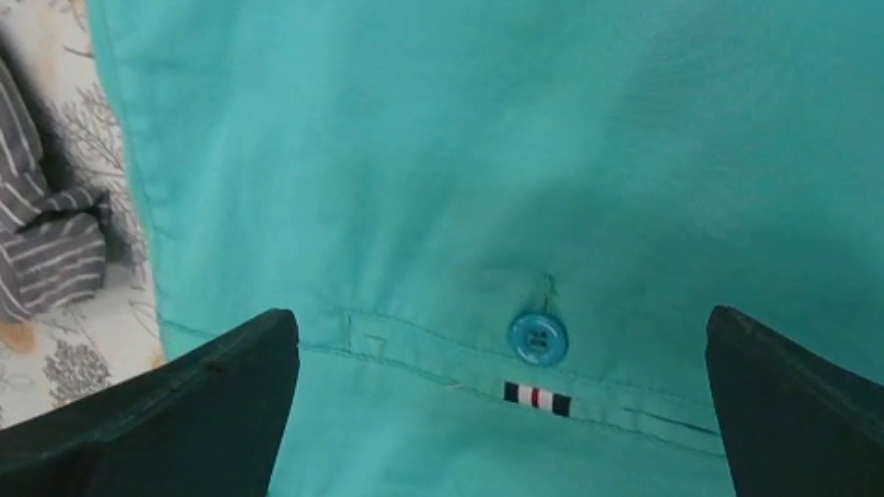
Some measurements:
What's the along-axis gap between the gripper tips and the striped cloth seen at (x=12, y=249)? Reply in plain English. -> 0.086 m or so.
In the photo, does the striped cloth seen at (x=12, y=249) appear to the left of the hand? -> yes
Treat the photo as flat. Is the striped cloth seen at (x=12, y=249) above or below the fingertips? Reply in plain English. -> The striped cloth seen at (x=12, y=249) appears above the fingertips in the photo.
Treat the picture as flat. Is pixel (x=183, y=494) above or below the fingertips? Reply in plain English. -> Pixel (x=183, y=494) appears below the fingertips in the picture.
